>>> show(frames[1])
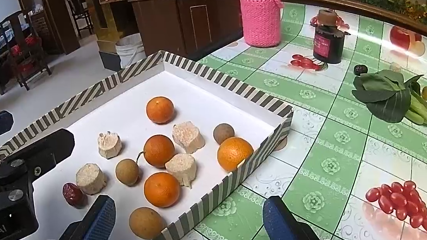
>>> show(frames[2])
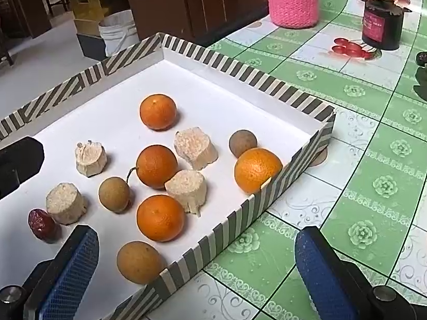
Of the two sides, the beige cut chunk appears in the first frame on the left.
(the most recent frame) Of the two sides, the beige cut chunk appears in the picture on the left.
